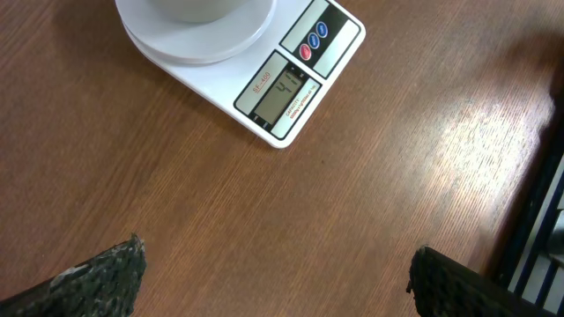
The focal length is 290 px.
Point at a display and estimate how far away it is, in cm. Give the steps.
Position in the image: (283, 92)
Opposite edges: (263, 118), (294, 76)
Size in pixels = sqrt((294 - 263)**2 + (118 - 76)**2) = 52 px
Actual size ~ 5.0 cm
Depth = focal length * actual size / size in pixels = 290 * 5.0 / 52 = 27.9 cm
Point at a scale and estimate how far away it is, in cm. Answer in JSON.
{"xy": [261, 60], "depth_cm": 26.3}
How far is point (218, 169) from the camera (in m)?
0.27
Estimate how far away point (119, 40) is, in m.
0.28
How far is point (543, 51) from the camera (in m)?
0.31
